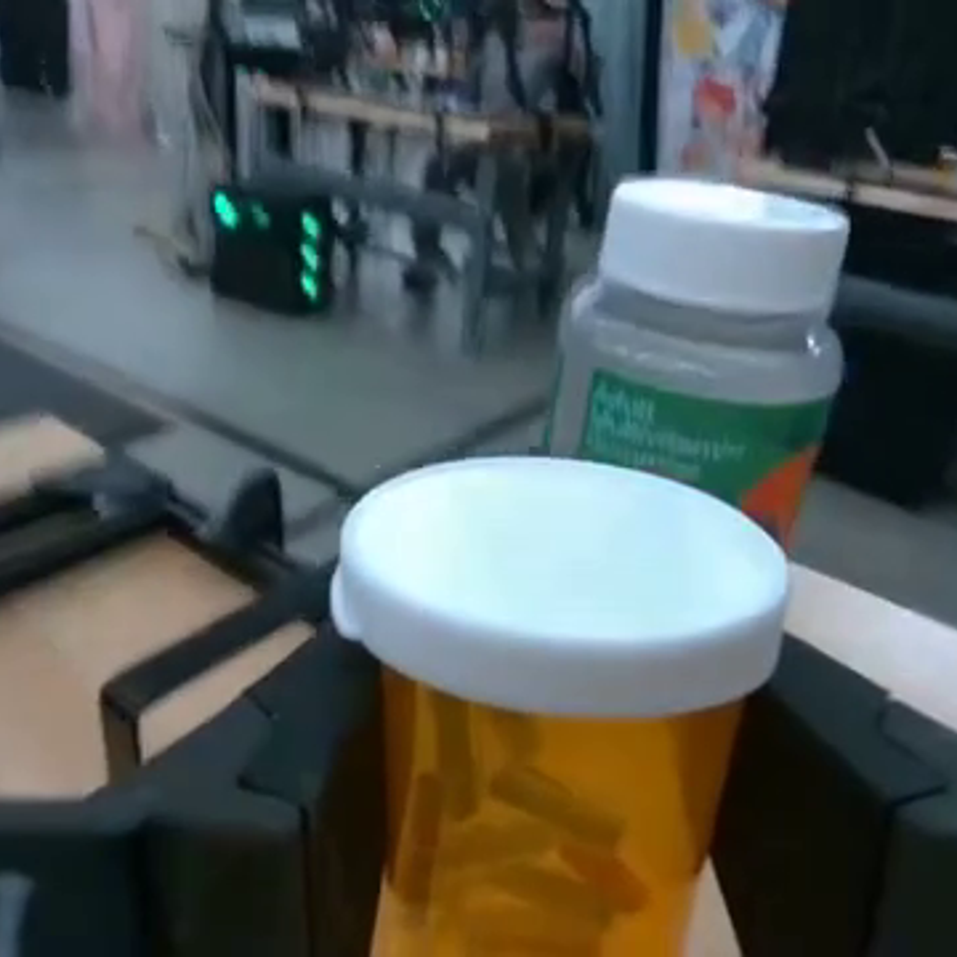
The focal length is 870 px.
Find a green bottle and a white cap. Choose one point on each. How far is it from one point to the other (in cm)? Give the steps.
Green bottle: pixel (705, 360), depth ~ 17.7 cm
White cap: pixel (559, 586), depth ~ 7.6 cm
Difference across the image ~ 5.4 cm
Depth difference = 17.7 - 7.6 = 10.1 cm
Total distance = sqrt(difference across the image**2 + depth difference**2) = sqrt(5.4**2 + 10.1**2) = 11.5 cm
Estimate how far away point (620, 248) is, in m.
0.186
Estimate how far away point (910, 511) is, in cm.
213.1
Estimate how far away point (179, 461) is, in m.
2.101
